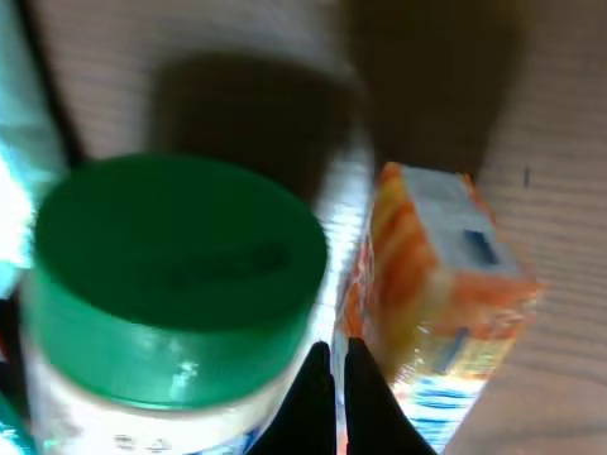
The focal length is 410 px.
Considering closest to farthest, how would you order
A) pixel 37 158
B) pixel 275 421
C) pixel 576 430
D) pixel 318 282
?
1. pixel 275 421
2. pixel 318 282
3. pixel 37 158
4. pixel 576 430

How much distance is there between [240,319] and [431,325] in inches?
1.41

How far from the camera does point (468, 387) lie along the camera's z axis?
8.5 centimetres

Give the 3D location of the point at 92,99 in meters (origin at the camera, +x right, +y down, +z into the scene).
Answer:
(-0.060, -0.037, 0.120)

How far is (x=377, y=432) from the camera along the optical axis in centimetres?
6.2

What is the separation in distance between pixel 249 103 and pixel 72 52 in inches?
1.94

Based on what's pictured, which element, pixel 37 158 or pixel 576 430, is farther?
pixel 576 430

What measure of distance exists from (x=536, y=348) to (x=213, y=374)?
0.126m

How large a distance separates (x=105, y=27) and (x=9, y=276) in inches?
3.57

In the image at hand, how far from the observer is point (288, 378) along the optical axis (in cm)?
9.8

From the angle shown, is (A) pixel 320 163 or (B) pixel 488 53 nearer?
(B) pixel 488 53

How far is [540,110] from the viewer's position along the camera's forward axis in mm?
103

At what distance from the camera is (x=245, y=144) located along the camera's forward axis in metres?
0.121

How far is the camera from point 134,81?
116mm

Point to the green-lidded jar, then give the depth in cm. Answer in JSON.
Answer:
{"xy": [176, 253], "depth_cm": 8.5}

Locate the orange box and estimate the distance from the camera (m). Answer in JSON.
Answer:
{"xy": [448, 278], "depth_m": 0.074}

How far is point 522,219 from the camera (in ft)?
0.395

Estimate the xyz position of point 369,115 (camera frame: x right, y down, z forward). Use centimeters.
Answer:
(1.8, -3.1, 11.1)

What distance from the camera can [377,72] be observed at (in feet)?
0.344
